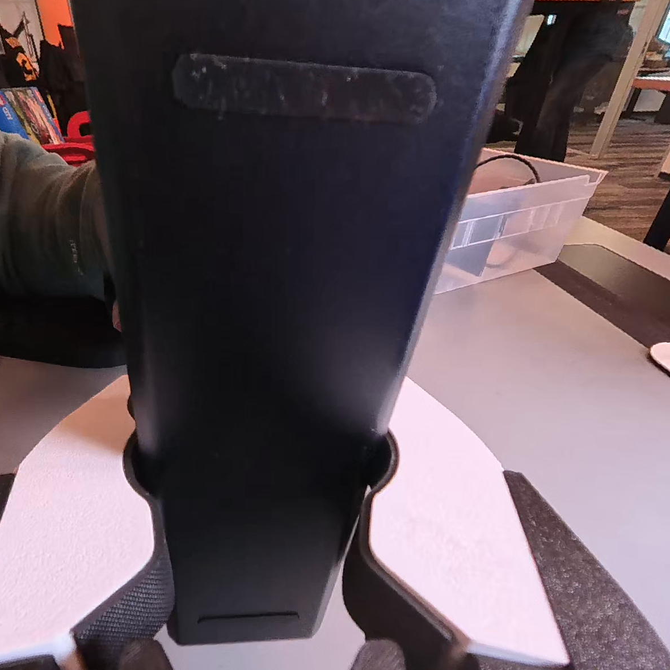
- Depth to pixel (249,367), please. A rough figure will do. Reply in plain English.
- Roughly 7 centimetres.
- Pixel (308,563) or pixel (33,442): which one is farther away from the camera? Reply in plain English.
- Pixel (33,442) lies farther out.
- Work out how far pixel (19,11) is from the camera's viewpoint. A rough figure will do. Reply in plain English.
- 435 centimetres.
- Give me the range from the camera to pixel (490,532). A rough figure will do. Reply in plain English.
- That's 8 centimetres.
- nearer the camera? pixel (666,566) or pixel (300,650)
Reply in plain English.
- The closer one is pixel (300,650).
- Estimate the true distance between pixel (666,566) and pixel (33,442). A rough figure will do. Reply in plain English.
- Just about 37 centimetres.
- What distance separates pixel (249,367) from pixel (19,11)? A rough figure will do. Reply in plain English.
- roughly 599 centimetres
